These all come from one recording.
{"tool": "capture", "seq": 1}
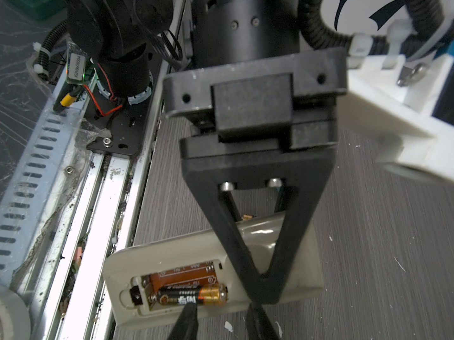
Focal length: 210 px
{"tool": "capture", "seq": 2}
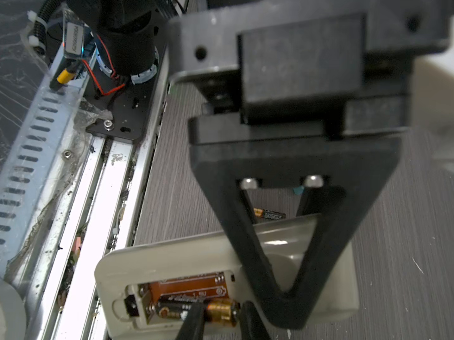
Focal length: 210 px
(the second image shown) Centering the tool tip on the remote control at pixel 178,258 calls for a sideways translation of 2.1 centimeters left.
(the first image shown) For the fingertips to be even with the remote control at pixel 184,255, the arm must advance 3.4 centimeters.
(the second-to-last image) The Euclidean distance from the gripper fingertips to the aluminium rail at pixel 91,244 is 19.4 centimeters.
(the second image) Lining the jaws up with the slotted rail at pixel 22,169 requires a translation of 19.8 centimeters left and 1.0 centimeters up.
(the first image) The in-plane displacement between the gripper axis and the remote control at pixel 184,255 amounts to 2.2 centimeters left and 0.0 centimeters up.
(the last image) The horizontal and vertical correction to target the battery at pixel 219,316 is 0.1 centimeters left and 0.5 centimeters down.
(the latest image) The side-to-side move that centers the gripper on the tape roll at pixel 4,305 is 16.7 centimeters left.
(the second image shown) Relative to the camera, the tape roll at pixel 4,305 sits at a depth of 16.4 centimeters.
